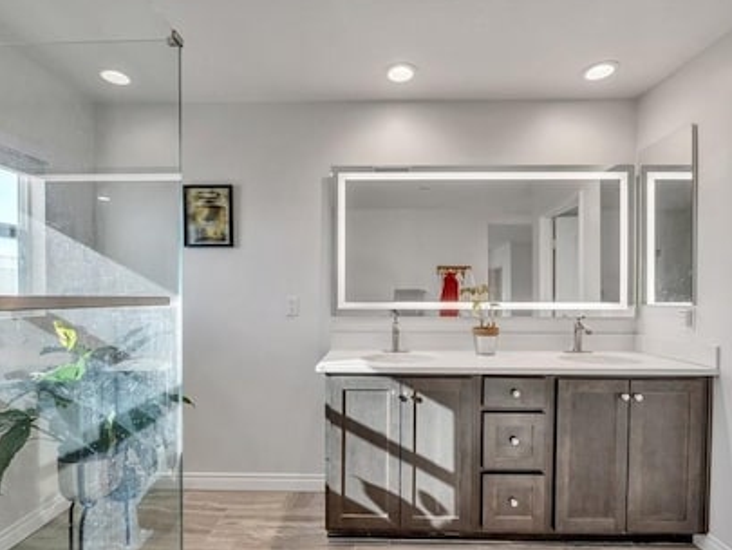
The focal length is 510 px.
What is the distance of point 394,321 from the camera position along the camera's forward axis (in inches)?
116

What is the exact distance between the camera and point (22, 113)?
166cm

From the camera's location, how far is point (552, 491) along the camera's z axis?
2.35 metres

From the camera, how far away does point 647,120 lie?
9.53 feet

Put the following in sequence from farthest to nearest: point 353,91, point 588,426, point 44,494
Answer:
point 353,91
point 588,426
point 44,494

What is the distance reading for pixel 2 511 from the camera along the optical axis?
60.0 inches

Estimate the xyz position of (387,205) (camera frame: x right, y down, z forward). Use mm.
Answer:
(130, -398, 3010)

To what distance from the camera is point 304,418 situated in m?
3.02

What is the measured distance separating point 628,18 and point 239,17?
1605 millimetres

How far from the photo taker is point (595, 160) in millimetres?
3021

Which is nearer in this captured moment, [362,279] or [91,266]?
[91,266]

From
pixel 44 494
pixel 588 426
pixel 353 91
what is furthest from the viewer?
pixel 353 91

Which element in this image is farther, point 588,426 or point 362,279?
point 362,279

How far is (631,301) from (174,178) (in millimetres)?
2531

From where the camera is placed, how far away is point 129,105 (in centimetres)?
182

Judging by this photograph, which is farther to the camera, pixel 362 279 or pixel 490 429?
pixel 362 279

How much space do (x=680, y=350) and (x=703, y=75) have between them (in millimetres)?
1312

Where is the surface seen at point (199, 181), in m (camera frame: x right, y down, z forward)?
(-0.99, -0.55, 3.10)

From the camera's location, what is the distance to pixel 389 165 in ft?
9.97

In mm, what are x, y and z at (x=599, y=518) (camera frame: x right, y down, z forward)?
(1097, 1145, 2333)

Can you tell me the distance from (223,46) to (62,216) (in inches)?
47.6

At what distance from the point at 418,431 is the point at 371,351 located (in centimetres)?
66

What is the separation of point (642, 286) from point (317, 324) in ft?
6.20
